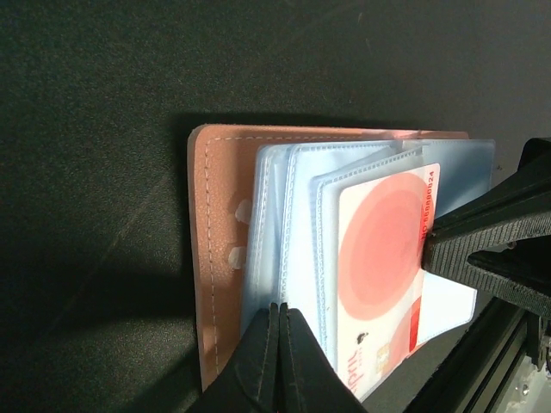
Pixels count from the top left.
- how far past point (21, 300) is point (477, 386), depth-wise
(in centimetres) Reply in plain English.
- Estimated 16.9 cm.
- What distance is point (484, 75) from the camera at? (in centimetres) Reply in plain English.
- Depth: 20.1 cm.
- how far between point (518, 248) and point (471, 345)
(in centimetres) Reply in plain English.
- Looks like 12.1 cm.
- For point (471, 345) and point (163, 346), which is farther from the camera? Reply in plain English.
- My answer is point (471, 345).
